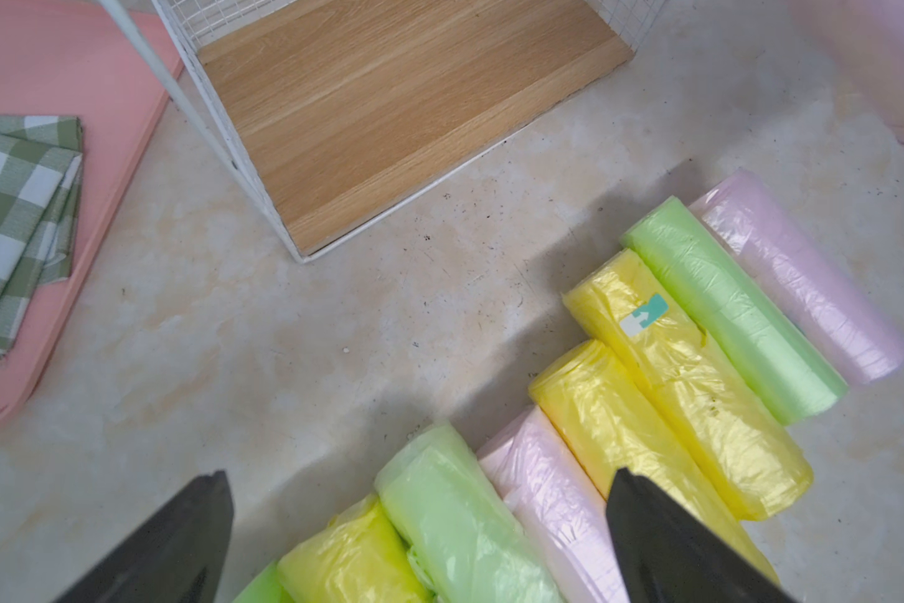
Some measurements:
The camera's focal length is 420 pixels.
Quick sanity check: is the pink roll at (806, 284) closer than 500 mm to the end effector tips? yes
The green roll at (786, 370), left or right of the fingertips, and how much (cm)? right by 19.8 cm
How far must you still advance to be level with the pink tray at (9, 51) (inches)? 12.0 in
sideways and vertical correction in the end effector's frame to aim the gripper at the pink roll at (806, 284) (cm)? right by 22.7 cm, then down by 3.5 cm
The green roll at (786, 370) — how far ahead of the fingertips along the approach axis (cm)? 10.7 cm
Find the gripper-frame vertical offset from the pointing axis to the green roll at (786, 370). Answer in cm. down by 6.3 cm
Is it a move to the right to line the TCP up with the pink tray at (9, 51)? no
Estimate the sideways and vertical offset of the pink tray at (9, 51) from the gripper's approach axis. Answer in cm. left by 32.0 cm, then up by 7.0 cm
